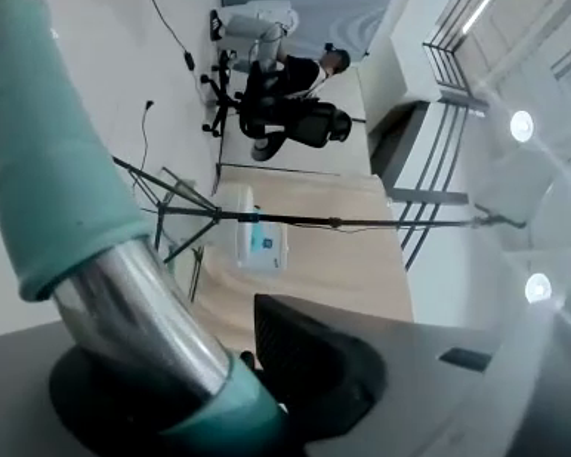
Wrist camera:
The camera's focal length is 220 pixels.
The z-distance from the camera to the point at (295, 292) is 5.5 feet.
The point at (413, 142) has a depth from the camera of 9.0 feet.
The point at (411, 48) is more remote from the camera than the point at (258, 154) by 2.3 feet.
Between the point at (193, 126) and the point at (397, 300), the one that lies farther from the camera is the point at (397, 300).
Looking through the camera, the point at (329, 158) is about 7.7 feet away.
